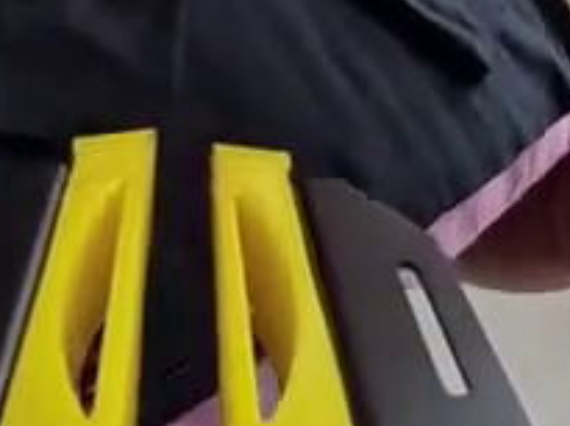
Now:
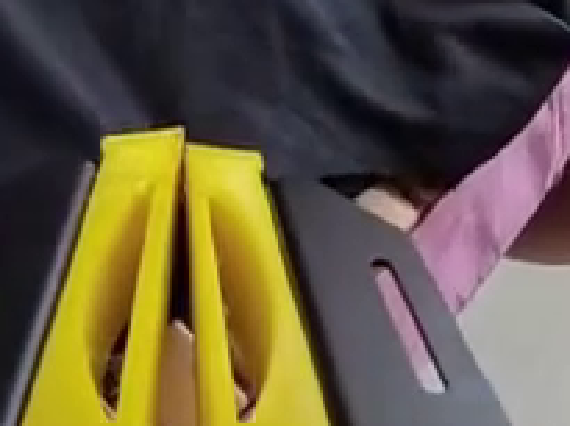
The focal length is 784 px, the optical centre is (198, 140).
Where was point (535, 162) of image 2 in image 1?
[508, 188]
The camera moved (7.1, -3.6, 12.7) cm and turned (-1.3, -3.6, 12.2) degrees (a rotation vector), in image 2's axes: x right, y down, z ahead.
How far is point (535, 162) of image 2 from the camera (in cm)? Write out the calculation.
In image 1: (508, 188)
Lens distortion: too large to triangulate
Depth by eye ≈ 29.9 cm
